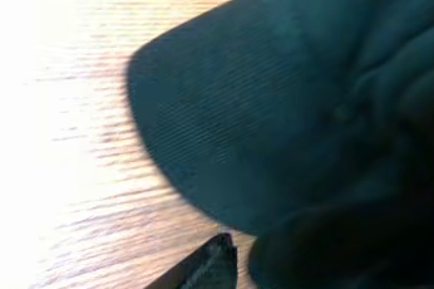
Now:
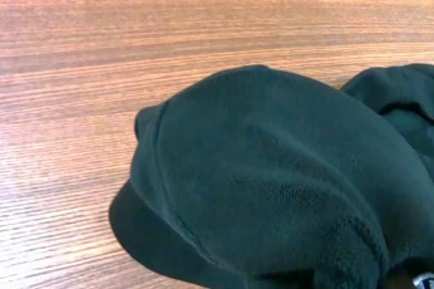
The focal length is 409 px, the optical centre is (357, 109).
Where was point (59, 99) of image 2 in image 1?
out of view
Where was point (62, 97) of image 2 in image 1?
out of view
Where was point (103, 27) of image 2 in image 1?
out of view
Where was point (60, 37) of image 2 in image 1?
out of view
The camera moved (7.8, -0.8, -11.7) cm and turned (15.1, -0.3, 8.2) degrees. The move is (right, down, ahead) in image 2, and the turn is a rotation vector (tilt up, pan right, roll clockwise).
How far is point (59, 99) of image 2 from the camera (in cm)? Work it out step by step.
Match in image 1: out of view, so can't triangulate
Estimated depth ≈ 28.1 cm
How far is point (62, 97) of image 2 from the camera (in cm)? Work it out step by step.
Match in image 1: out of view, so can't triangulate
Estimated depth ≈ 28.2 cm
